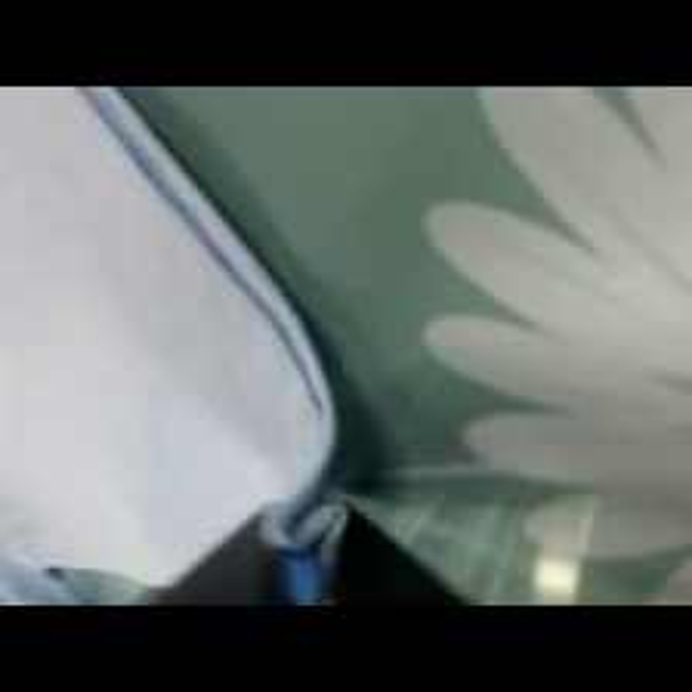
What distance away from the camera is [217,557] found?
6.00 inches

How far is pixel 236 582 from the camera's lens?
139mm

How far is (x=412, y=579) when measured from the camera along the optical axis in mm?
143

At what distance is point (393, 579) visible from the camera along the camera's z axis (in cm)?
14.2
